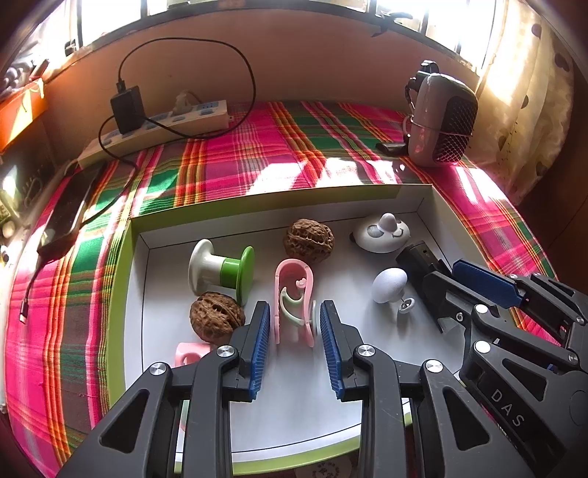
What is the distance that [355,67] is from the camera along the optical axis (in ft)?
1.08

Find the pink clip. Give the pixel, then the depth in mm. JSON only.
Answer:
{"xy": [294, 300], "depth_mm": 123}

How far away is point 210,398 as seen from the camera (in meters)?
0.05

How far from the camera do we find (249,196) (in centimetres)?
13.8

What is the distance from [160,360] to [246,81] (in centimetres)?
42.4

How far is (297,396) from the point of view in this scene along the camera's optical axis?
10.3 centimetres

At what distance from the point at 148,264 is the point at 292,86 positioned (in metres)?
0.39

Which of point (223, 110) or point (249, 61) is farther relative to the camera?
point (249, 61)

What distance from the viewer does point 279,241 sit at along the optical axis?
0.527 feet

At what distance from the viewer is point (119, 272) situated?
102mm

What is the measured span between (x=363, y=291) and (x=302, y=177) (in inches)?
4.86

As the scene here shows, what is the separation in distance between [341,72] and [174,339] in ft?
1.59

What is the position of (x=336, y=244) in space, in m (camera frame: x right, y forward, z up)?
(0.031, 0.163, 0.004)

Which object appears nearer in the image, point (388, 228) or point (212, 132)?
point (388, 228)

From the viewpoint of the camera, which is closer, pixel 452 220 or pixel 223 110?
pixel 452 220

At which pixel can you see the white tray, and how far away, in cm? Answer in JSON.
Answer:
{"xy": [294, 404], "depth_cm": 10.0}

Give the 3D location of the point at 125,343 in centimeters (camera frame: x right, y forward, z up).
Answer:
(-9.2, 9.0, -5.1)

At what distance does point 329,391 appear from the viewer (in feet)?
0.35

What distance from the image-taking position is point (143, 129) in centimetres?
23.7
